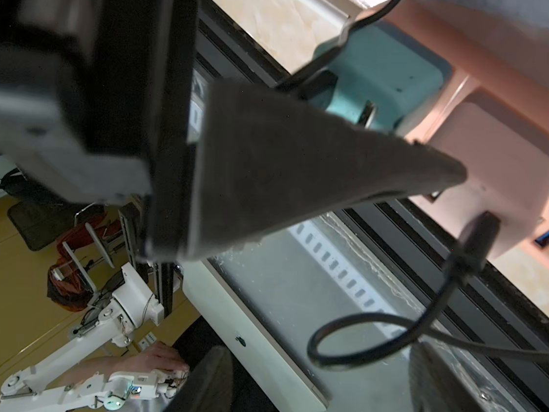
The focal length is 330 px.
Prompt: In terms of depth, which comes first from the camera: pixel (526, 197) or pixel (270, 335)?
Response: Between pixel (526, 197) and pixel (270, 335), the one more in the foreground is pixel (526, 197).

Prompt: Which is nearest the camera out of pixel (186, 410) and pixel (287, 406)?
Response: Weighing pixel (186, 410) against pixel (287, 406) for camera distance, the nearer is pixel (186, 410).

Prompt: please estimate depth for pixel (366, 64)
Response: In this image, the depth of pixel (366, 64) is roughly 107 mm.

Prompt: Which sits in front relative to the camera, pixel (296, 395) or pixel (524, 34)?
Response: For pixel (296, 395) versus pixel (524, 34), closer to the camera is pixel (524, 34).

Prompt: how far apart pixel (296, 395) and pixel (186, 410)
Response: The vector from pixel (296, 395) to pixel (186, 410) has a length of 494 mm.

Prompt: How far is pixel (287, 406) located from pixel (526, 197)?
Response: The straight-line distance between pixel (287, 406) and pixel (526, 197) is 580 mm.

